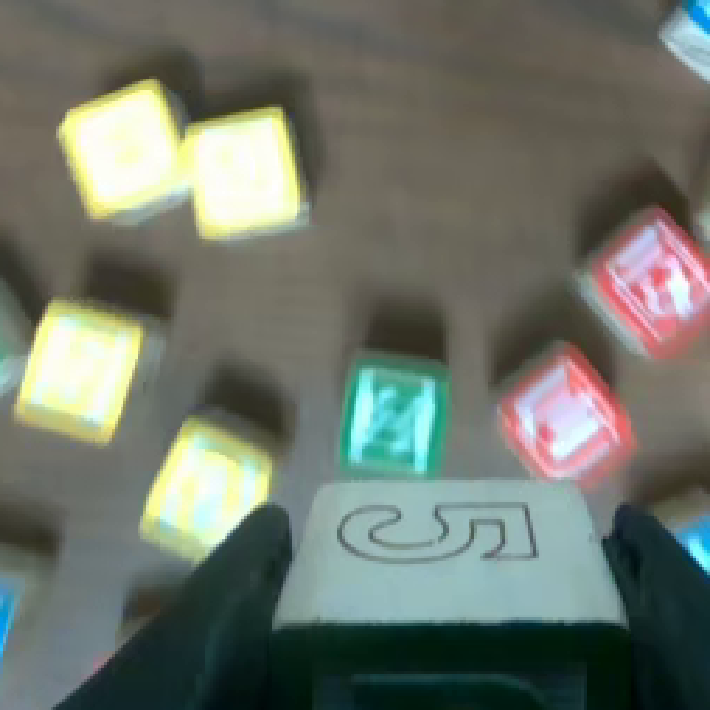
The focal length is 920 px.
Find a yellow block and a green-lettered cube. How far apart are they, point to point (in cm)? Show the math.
Yellow block: at (239, 147), depth ≈ 26.9 cm
Green-lettered cube: at (394, 408), depth ≈ 26.6 cm
Offset across the image ≈ 8.9 cm
Depth offset = 26.9 − 26.6 = 0.3 cm
Distance = √(offset across the image² + depth offset²) = √(8.9² + 0.3²) = 8.9 cm
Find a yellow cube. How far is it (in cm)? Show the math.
Location: (122, 133)
Edge pixels: (109, 97), (152, 213)
Size in the image = √((152 − 109)² + (213 − 97)²) = 124 px
Real size ≈ 3.6 cm
Distance = focal length × real size ÷ size in the image = 920 × 3.6 ÷ 124 = 26.7 cm
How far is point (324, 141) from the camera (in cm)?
30.0
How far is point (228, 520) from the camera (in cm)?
26.3
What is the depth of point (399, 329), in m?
0.297
